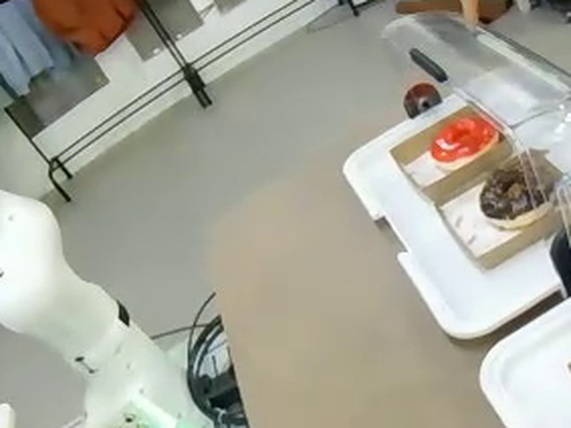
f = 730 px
> How far does point (x=95, y=194) lie from the point of view of this shot? Give it in feet.
13.1 feet
> Work out how far point (x=162, y=134) is from the camera's viewpoint. Give it in feet.
13.5 feet
> Which one is less deep in the scene, point (x=53, y=334) or point (x=188, y=87)?
Point (x=53, y=334)
> closest to cam between point (x=436, y=186) and point (x=206, y=77)?
Point (x=436, y=186)
> What's the camera depth reading for point (x=448, y=1)? Give it in feet.
11.8 feet
